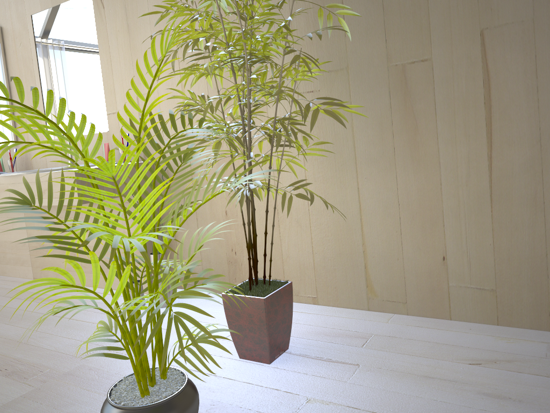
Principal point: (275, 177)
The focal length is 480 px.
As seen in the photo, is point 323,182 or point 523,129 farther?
point 323,182

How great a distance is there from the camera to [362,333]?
1.96m

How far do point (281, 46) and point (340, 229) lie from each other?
949 millimetres

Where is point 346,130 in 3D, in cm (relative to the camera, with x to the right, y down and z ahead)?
(32, -21, 215)

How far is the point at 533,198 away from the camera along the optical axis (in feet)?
5.87

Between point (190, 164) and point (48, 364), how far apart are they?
1.18m

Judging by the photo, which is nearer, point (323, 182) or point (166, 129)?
point (166, 129)

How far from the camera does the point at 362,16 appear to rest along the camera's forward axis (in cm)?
205

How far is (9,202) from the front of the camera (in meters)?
1.30

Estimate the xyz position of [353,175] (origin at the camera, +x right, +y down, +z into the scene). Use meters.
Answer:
(0.36, -0.01, 2.16)

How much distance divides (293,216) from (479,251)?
863 mm

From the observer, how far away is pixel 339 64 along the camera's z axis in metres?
2.13

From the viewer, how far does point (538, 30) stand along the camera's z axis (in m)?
1.72

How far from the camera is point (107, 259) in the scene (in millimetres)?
2953

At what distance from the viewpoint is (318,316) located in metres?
2.19

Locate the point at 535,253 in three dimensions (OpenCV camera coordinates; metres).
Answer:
(0.99, 0.29, 1.81)

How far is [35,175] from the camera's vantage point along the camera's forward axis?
8.41 ft

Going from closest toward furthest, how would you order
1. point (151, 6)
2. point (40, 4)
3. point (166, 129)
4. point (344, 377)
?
point (166, 129)
point (344, 377)
point (151, 6)
point (40, 4)

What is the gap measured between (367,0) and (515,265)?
1237mm

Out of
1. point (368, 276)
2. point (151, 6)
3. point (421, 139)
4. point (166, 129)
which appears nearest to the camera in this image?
point (166, 129)

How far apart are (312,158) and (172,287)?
1267mm

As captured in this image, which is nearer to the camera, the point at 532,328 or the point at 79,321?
the point at 532,328

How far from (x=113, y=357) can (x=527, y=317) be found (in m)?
1.53
